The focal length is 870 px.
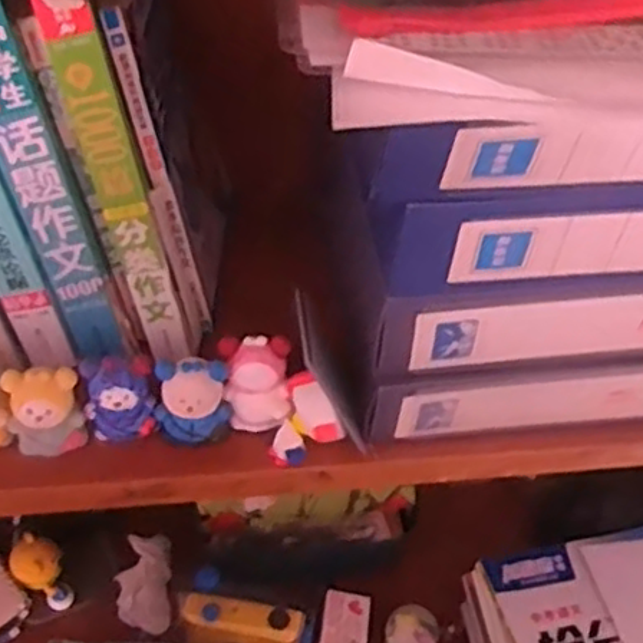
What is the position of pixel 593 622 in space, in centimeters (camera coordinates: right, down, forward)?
(21.8, 24.1, 69.4)

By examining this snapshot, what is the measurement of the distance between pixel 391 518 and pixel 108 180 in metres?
0.477

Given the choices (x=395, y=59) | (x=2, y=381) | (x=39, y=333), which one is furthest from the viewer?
(x=39, y=333)

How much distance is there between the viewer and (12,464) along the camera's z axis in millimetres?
488

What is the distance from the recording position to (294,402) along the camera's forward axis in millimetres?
468

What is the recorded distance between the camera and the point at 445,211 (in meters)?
0.361

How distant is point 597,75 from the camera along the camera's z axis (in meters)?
0.300

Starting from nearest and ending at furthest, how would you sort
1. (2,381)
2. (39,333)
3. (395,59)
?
1. (395,59)
2. (2,381)
3. (39,333)

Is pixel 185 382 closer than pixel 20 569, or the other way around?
pixel 185 382

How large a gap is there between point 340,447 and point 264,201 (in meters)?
0.310

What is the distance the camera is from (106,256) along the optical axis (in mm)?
473

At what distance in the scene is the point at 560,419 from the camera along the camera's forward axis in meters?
0.479

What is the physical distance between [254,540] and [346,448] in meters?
0.345

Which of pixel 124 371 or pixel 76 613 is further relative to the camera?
pixel 76 613

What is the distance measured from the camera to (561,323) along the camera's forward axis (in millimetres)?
429

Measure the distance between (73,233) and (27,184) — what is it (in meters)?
0.037

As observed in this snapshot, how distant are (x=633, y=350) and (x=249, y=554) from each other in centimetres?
45.4

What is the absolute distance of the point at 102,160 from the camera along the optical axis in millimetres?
410

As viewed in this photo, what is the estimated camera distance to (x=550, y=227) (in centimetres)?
37.8

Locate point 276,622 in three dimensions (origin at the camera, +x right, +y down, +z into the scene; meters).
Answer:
(-0.038, 0.251, 0.710)

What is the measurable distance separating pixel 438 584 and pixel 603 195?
0.509 meters

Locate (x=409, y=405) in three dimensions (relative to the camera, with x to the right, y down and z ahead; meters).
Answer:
(0.046, 0.044, 0.452)
